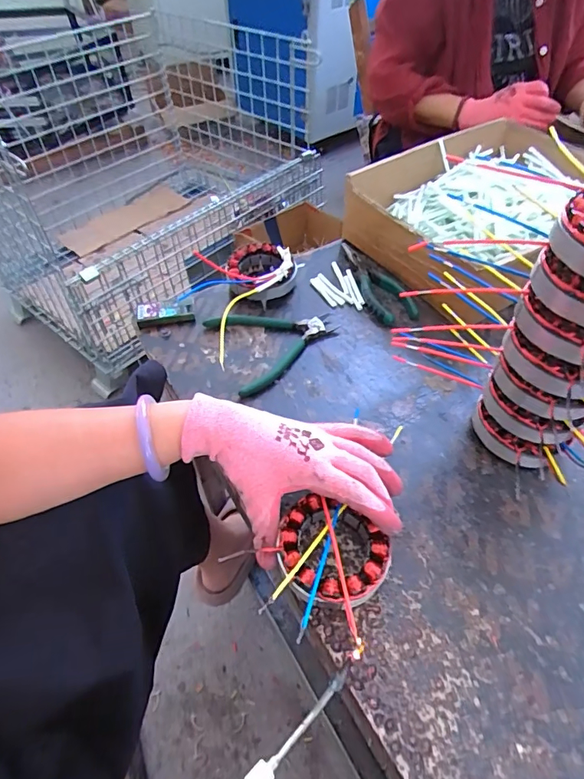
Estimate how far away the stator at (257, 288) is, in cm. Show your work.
Opposite edges: (288, 247), (222, 370)
True size across the line of sight ≈ 17.0 cm
Size in the image = √((288 − 222)² + (370 − 247)²) = 140 px
Focal length ≈ 460 px
Depth = focal length × true size ÷ size in the image = 460 × 17.0 ÷ 140 = 55.9 cm
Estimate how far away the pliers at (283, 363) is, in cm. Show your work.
Opposite edges: (205, 327), (333, 328)
True size across the line of sight ≈ 14.8 cm
Size in the image = √((333 − 205)² + (328 − 327)²) = 128 px
Depth = focal length × true size ÷ size in the image = 460 × 14.8 ÷ 128 = 53.2 cm
